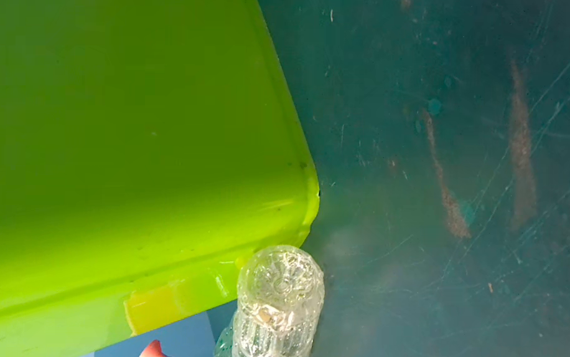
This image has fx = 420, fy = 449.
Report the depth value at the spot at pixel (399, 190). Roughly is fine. 8 inches, roughly.
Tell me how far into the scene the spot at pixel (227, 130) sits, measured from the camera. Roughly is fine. It's 12 inches away.
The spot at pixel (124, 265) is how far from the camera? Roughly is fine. I'd say 11 inches.
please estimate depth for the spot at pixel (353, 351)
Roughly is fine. Estimated at 11 inches.
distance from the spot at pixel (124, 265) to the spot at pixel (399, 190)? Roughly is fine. Somewhere around 6 inches.
